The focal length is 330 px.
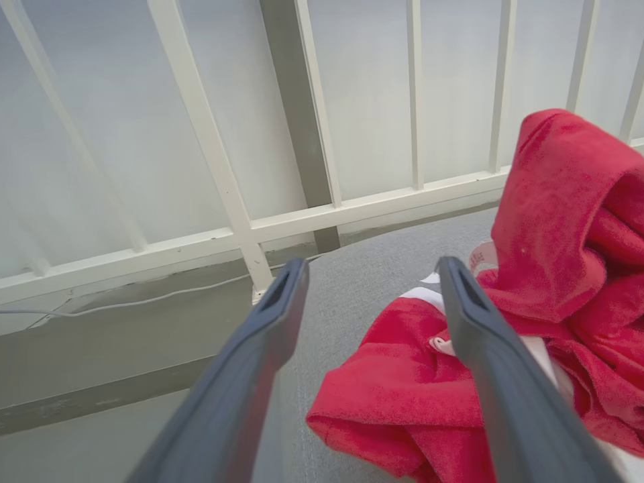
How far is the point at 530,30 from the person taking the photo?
0.61 m

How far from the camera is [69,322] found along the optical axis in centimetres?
75.6

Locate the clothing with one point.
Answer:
(577,269)

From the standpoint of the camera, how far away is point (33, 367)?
66.9cm

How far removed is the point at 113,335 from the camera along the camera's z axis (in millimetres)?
704

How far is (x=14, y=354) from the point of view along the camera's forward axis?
2.311 ft
